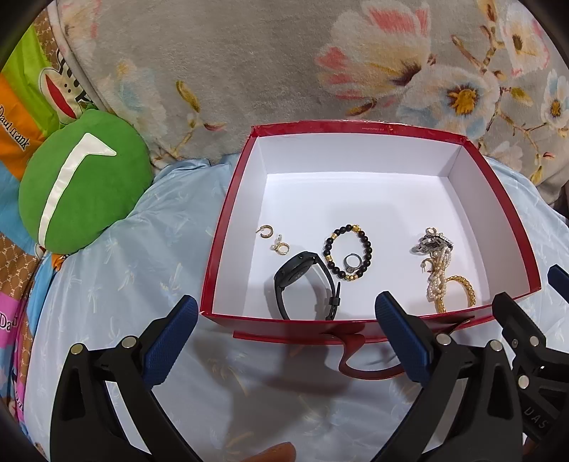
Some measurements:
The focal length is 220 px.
The surface at (352, 392) is at a depth of 0.16 meters.
The surface at (208, 164) and the surface at (163, 122) differ in depth, and the closer of them is the surface at (163, 122).
As the crow flies, the surface at (277, 254) to the surface at (163, 122) is 0.34 meters.
